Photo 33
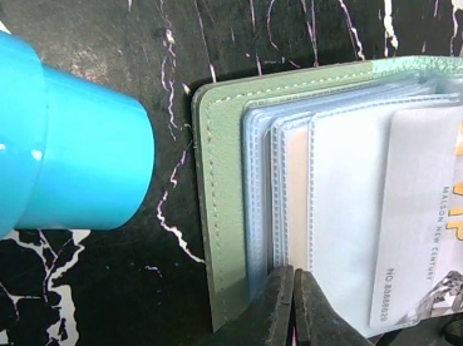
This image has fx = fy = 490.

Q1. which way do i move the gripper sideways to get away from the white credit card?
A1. left

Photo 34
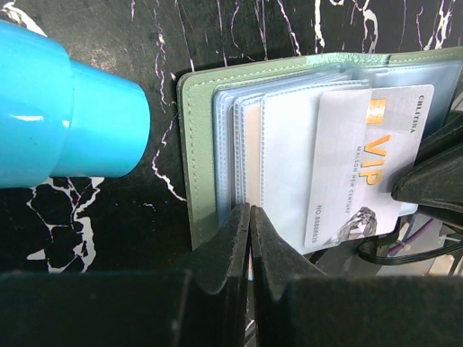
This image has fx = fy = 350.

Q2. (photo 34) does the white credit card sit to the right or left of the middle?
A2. right

